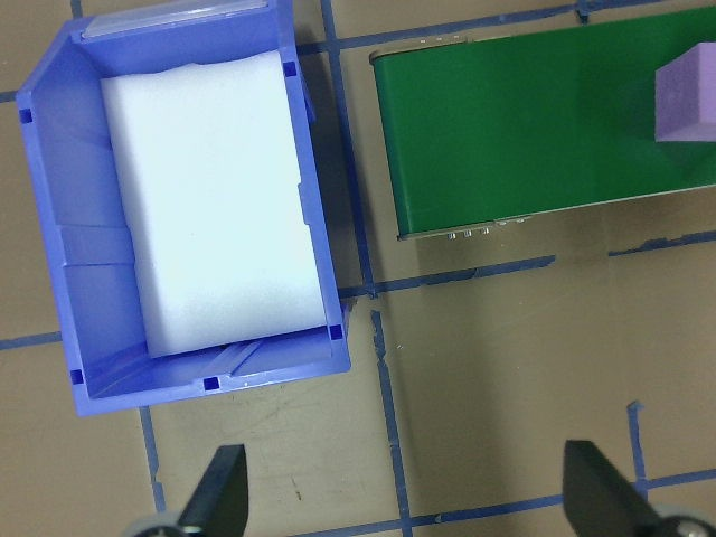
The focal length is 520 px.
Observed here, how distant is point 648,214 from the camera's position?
19.65 inches

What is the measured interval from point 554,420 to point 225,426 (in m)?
0.324

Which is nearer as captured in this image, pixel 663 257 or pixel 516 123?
pixel 516 123

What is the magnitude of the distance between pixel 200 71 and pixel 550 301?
0.394m

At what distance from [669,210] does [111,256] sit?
0.514m

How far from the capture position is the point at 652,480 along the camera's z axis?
51.0 cm

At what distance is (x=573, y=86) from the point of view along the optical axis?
43.0cm

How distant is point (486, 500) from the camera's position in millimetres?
513

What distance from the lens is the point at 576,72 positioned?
429mm

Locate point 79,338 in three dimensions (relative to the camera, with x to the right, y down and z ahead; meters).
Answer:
(-0.205, 0.050, 0.376)

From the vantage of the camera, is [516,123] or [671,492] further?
[671,492]

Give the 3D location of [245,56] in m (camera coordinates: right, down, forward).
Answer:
(-0.107, -0.195, 0.474)

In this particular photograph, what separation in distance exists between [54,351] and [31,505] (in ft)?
0.520

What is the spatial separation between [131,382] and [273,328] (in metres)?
0.126

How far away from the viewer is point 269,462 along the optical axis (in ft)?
1.685

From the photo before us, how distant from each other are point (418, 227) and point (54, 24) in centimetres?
40.6

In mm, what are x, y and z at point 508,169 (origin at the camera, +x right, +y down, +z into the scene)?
(122, -83, 433)

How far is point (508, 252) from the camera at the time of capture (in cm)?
50.2

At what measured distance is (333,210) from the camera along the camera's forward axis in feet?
1.648

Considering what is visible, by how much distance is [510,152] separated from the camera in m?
0.432
